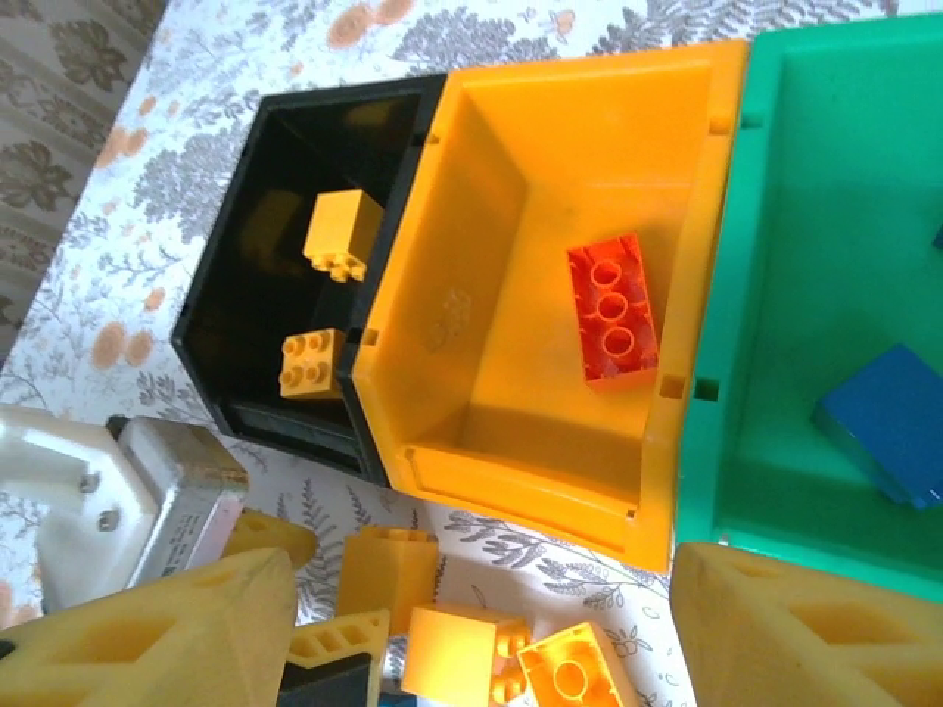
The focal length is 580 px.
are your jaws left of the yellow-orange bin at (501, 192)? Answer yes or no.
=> yes
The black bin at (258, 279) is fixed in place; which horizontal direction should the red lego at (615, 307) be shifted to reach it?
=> left
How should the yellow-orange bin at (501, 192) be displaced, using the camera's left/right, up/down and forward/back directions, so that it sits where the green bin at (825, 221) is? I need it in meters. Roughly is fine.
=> right by 0.13 m / down by 0.02 m / back by 0.05 m
